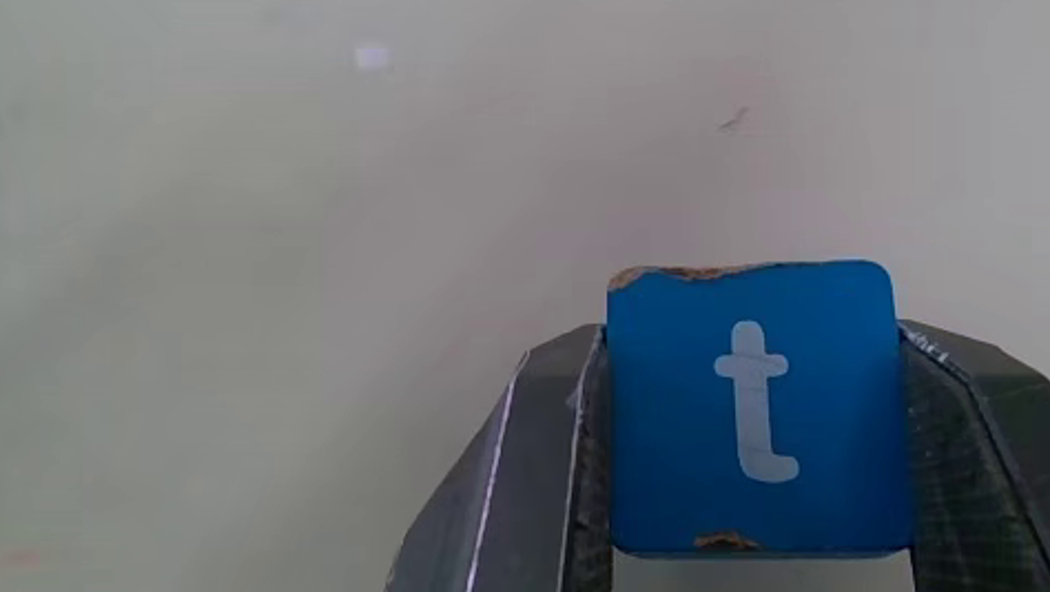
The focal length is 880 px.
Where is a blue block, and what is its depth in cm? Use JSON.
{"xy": [756, 375], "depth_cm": 9.4}
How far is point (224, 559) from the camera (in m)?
0.097
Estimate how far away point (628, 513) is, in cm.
9.0
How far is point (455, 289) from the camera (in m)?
0.109
